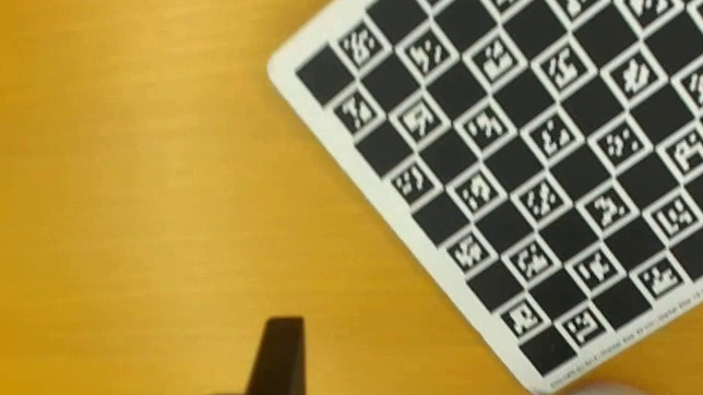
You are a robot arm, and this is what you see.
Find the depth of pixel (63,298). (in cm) Roughly 42.9 cm.
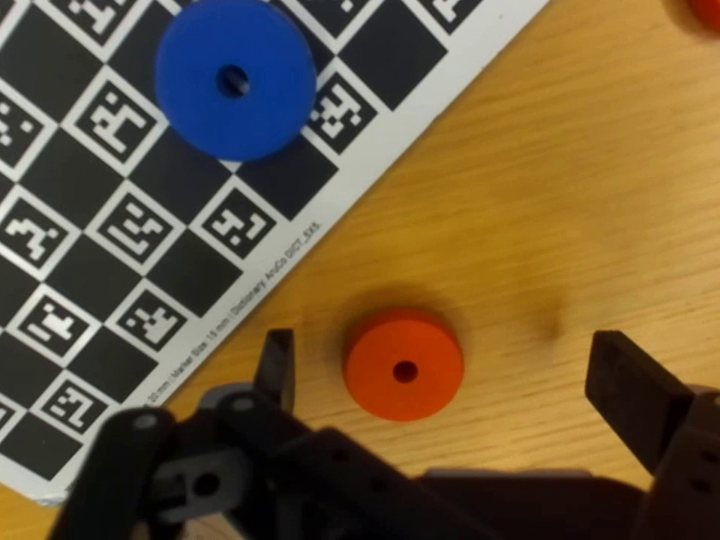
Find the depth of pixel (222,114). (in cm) Roughly 13.0 cm.
